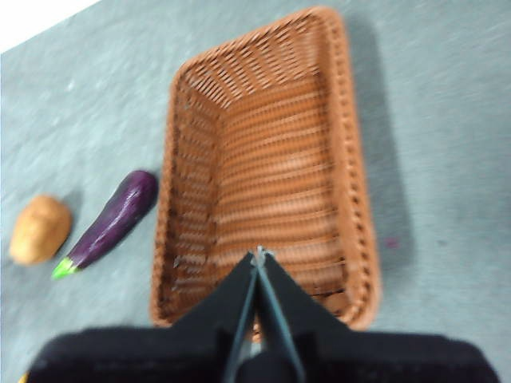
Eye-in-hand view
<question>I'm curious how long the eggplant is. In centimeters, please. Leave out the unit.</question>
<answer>17</answer>
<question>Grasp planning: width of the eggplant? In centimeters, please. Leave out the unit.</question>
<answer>4</answer>
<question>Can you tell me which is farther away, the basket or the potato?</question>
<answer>potato</answer>
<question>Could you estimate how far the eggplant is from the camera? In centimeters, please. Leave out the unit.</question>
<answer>42</answer>
